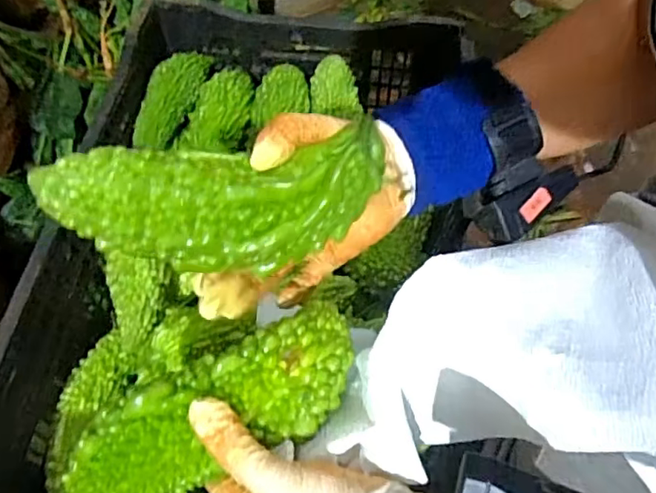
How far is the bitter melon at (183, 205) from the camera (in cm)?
29.5
